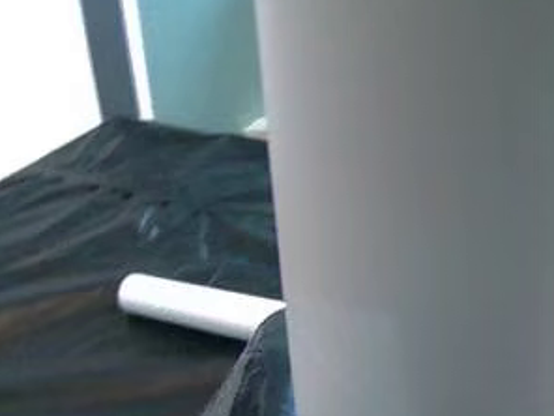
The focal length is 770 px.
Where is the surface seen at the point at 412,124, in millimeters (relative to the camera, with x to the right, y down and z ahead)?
(9, -6, 50)

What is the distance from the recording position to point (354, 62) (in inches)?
2.01

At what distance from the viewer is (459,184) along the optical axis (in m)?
0.050

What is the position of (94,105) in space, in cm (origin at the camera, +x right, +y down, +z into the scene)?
(-20.4, -11.5, 92.3)

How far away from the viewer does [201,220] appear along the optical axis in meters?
0.672

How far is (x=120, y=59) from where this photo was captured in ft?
3.080

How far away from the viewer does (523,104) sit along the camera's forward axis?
0.046 metres

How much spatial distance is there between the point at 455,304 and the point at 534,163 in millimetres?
12

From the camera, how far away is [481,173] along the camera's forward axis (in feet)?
0.161

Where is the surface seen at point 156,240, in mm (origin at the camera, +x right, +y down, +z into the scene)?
(-96, 27, 643)

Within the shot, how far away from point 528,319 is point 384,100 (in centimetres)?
1.8

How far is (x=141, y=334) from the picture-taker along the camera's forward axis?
0.526 meters

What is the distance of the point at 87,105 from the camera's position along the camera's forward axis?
0.911m

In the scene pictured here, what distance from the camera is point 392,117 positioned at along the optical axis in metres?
0.051
